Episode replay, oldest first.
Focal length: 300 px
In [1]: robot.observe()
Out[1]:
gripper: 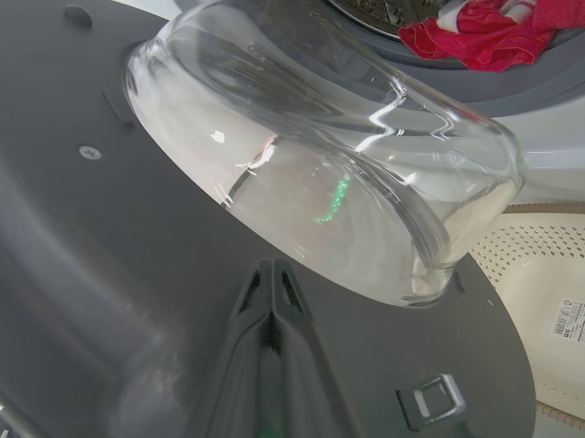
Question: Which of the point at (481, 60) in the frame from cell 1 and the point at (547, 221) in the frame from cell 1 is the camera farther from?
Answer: the point at (547, 221) in the frame from cell 1

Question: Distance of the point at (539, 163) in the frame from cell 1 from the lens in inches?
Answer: approximately 13.5 in

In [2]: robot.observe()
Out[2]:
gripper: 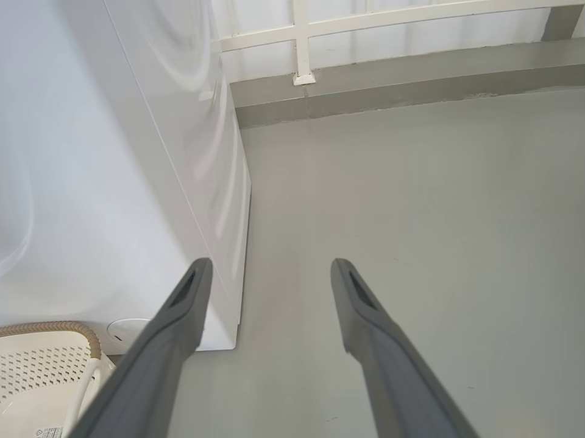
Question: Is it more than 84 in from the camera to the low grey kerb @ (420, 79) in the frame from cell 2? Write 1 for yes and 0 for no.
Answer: 0

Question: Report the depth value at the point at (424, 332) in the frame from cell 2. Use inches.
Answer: approximately 18.4 in

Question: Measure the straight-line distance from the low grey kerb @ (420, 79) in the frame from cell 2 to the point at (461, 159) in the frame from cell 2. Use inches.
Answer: approximately 14.4 in

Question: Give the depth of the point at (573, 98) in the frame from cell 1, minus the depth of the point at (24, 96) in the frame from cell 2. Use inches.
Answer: 3.3 in

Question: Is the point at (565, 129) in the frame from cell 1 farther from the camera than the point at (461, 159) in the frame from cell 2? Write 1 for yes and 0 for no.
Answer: 0

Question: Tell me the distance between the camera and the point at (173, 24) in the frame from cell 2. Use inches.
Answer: approximately 12.7 in

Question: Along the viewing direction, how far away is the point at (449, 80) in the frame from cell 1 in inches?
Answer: approximately 14.0 in

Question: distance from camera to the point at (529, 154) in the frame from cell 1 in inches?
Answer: approximately 13.7 in

